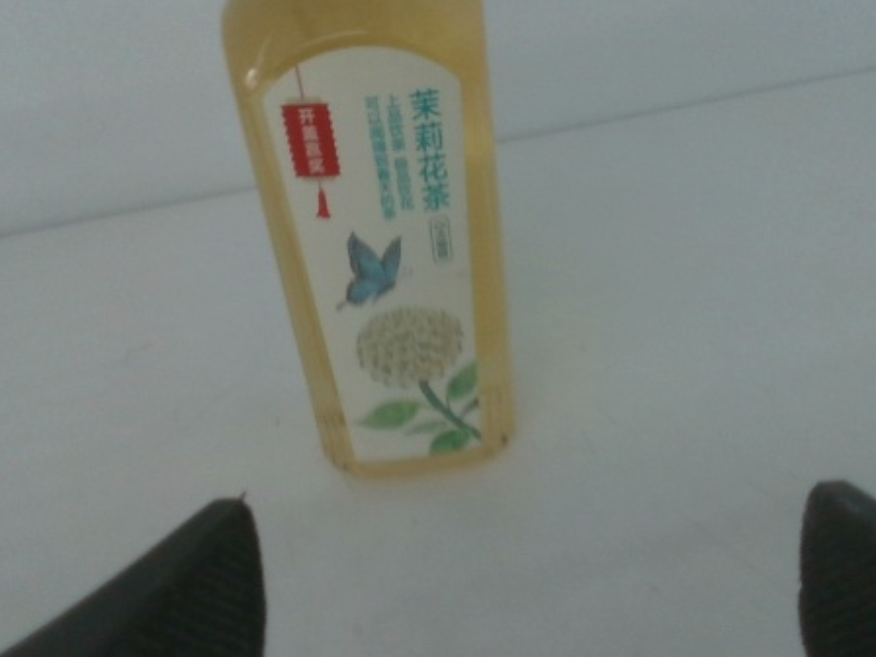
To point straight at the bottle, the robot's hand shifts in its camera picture up.
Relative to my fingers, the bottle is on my left.
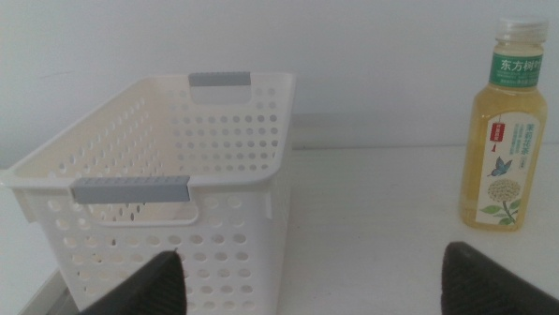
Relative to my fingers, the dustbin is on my left.
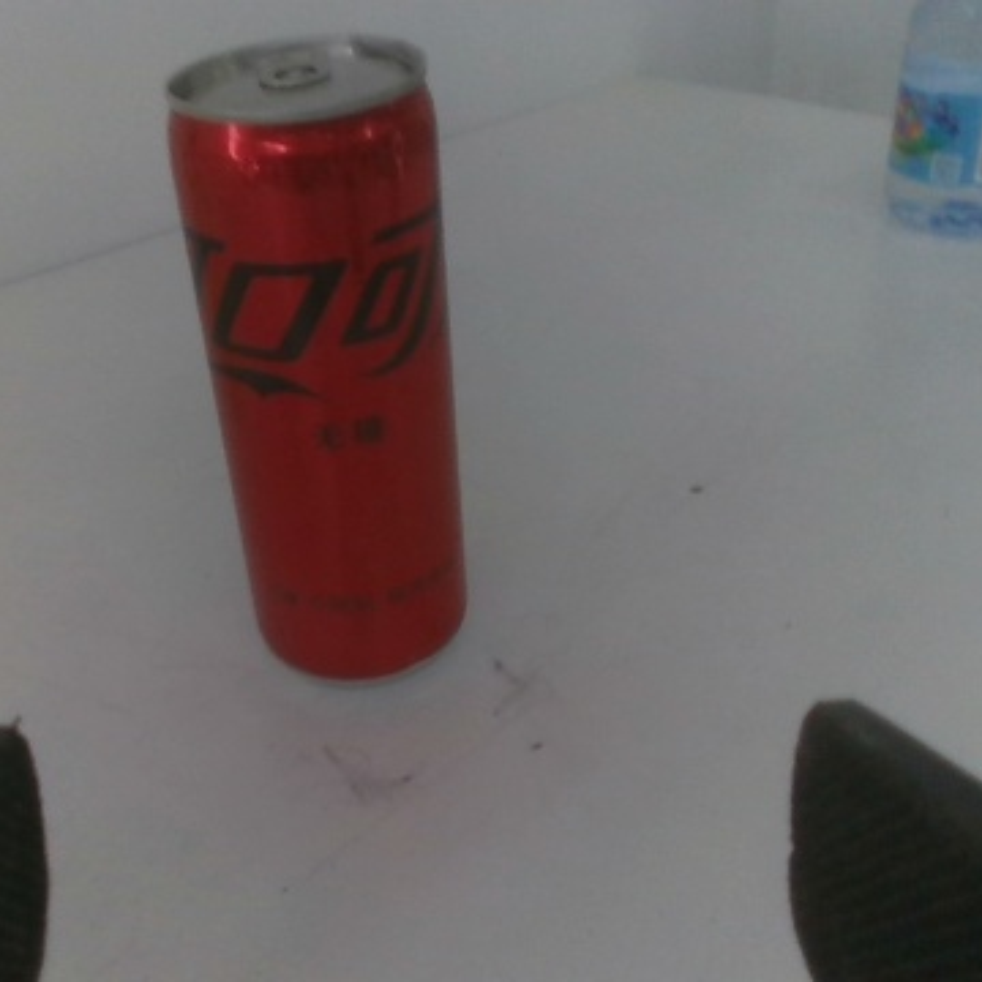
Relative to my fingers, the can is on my left.
